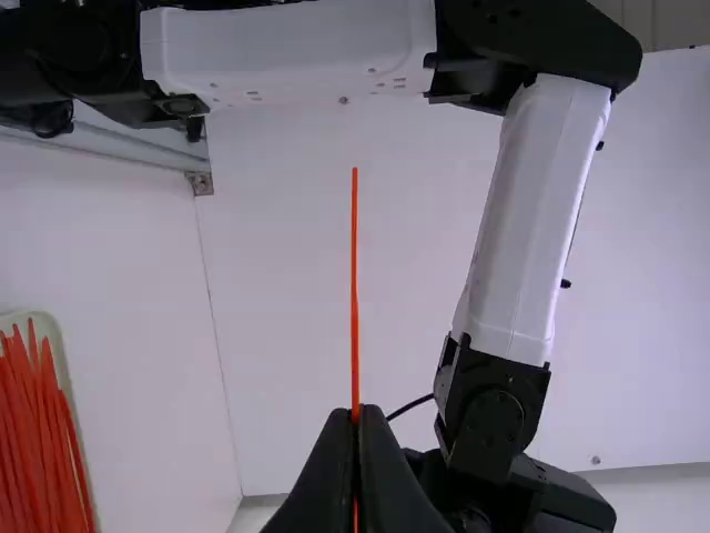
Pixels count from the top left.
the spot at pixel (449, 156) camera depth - 0.778 m.
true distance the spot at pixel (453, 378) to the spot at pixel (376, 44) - 0.215 m.
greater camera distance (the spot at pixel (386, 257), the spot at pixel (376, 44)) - The spot at pixel (386, 257).
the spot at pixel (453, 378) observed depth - 0.268 m.
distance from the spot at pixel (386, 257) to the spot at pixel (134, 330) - 0.432 m.
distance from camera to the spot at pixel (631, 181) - 0.770 m.
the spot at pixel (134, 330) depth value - 0.573 m.
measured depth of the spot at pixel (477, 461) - 0.259 m.
